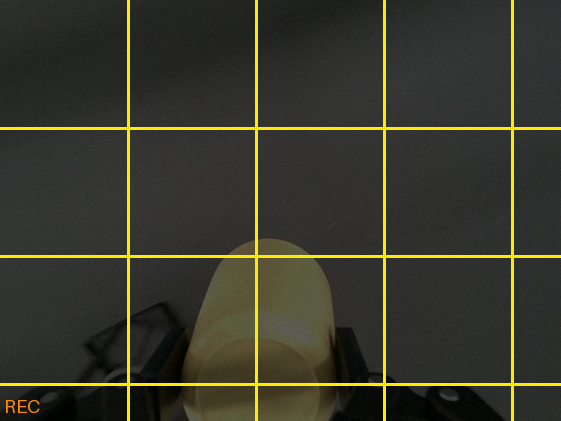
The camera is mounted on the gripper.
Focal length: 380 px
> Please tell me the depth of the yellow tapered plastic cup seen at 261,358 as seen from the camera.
5.1 inches.
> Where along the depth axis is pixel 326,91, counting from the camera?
18.1 inches.
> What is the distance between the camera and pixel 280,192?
19.3 inches.
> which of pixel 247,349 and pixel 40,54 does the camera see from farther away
Pixel 40,54.
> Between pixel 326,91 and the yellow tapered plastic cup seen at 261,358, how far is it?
15.3 inches.
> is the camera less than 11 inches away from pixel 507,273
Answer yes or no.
No.
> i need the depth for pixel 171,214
19.5 inches.
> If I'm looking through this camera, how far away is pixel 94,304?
20.7 inches.
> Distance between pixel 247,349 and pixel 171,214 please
15.4 inches.
